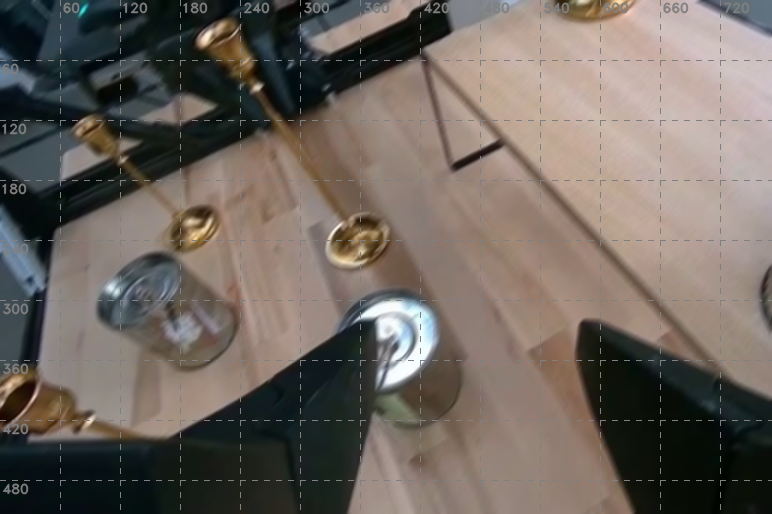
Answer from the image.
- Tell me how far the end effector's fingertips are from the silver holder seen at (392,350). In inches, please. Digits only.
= 8.3
